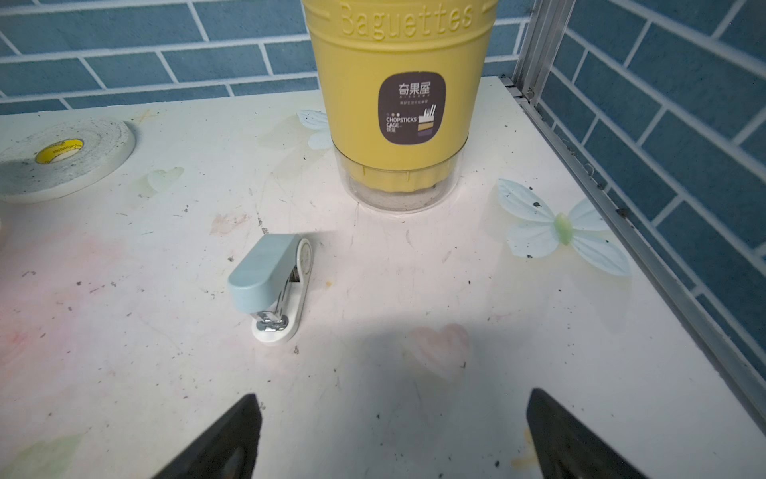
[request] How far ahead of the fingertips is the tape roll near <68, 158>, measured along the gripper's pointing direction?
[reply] about 21 cm
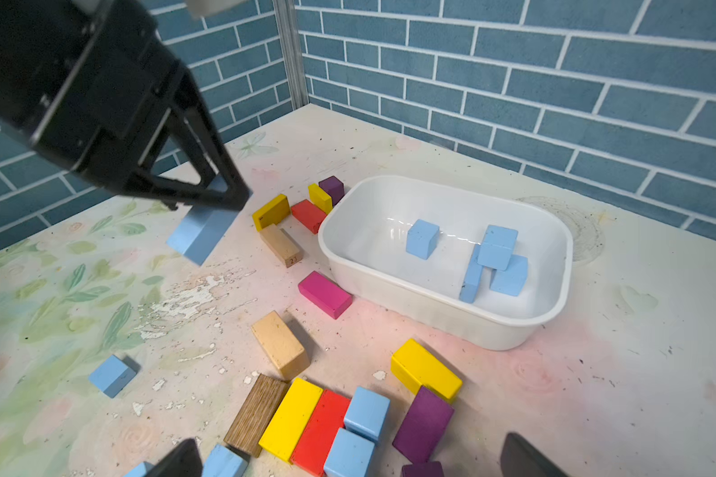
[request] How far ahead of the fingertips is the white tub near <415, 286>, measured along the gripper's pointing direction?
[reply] about 18 cm
